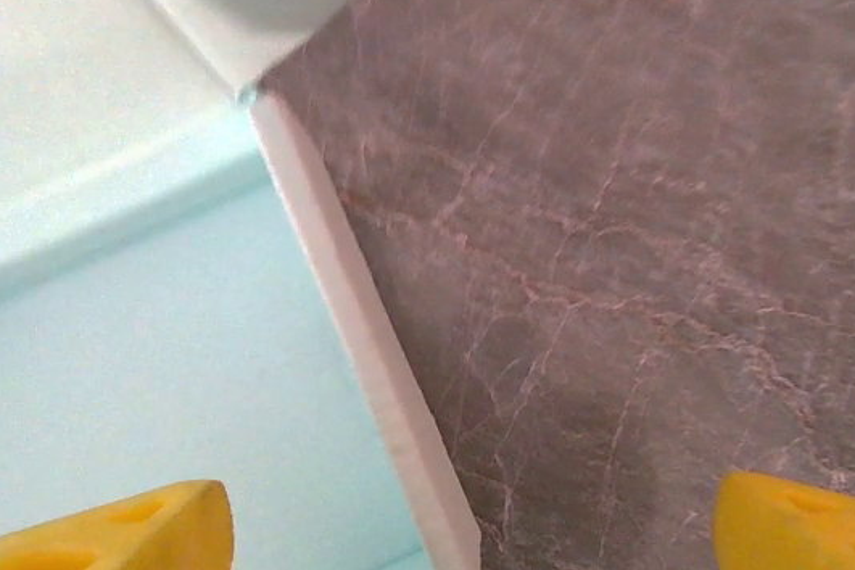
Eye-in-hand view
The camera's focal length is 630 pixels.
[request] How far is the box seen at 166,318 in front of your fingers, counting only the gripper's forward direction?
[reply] 6.7 cm
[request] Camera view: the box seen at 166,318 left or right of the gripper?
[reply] left
